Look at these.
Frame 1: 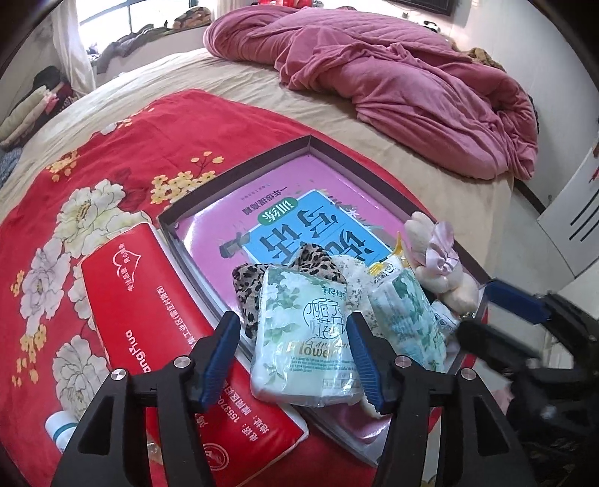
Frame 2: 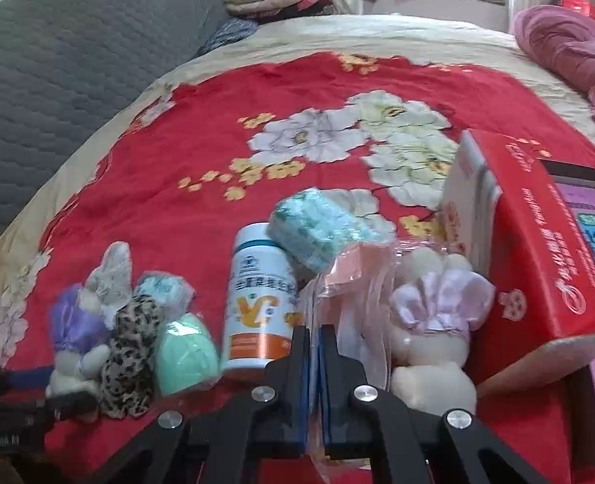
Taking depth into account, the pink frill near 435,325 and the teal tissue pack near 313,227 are 10.1 cm apart.
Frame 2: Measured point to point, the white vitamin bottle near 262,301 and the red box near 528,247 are 15.7 cm apart.
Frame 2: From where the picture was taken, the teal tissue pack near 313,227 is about 20.1 cm away.
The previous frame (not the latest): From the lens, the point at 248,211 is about 24.9 cm away.
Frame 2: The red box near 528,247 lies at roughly 12.2 cm from the camera.
